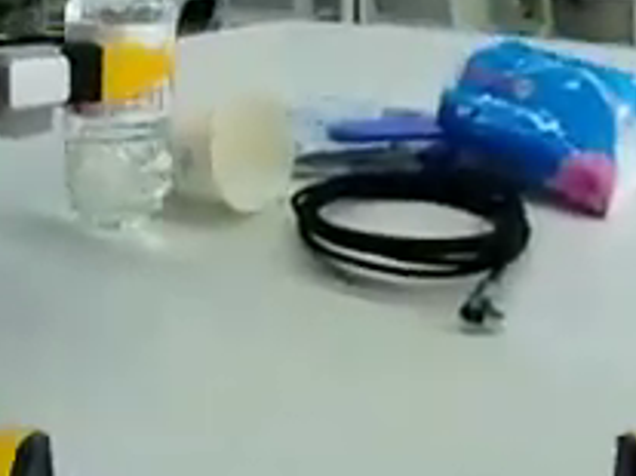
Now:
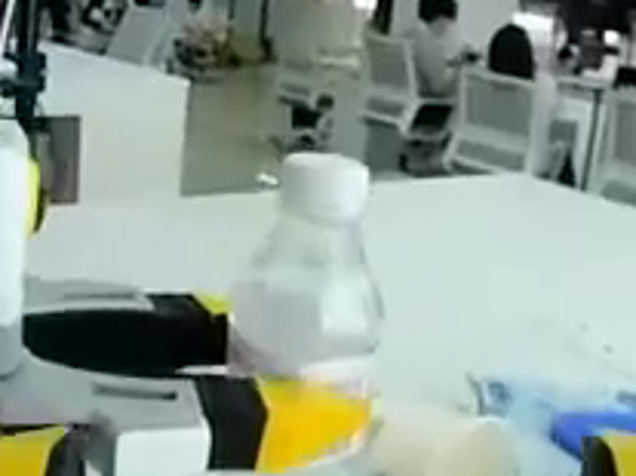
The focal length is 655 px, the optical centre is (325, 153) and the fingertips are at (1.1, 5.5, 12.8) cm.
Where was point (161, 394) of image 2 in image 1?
[34, 44]
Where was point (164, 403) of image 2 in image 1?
[37, 46]
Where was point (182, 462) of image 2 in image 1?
[53, 89]
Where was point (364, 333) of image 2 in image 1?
[161, 6]
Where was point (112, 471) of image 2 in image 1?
[8, 97]
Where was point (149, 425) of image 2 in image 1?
[30, 57]
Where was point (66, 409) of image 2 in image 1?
out of view
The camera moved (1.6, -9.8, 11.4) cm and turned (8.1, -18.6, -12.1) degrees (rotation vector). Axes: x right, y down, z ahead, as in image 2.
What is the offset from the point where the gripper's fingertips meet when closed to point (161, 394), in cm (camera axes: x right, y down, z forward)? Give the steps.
Match in image 1: (34, 44)
Lens distortion: too large to triangulate
Depth ≈ 18.8 cm
Right of the camera ≈ -5.1 cm
Down from the camera ≈ 7.5 cm
From the fingertips = (right, down, depth) - fingertips = (-5.1, 7.5, 18.8) - (1.1, 5.5, 12.8) = (-6.2, 2.0, 6.0) cm
Between the fingers? no
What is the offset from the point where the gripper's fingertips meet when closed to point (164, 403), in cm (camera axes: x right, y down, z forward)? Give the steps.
Match in image 1: (37, 46)
Lens distortion: too large to triangulate
Depth ≈ 18.5 cm
Right of the camera ≈ -4.9 cm
Down from the camera ≈ 7.7 cm
From the fingertips = (right, down, depth) - fingertips = (-4.9, 7.7, 18.5) - (1.1, 5.5, 12.8) = (-6.0, 2.2, 5.7) cm
Between the fingers? no
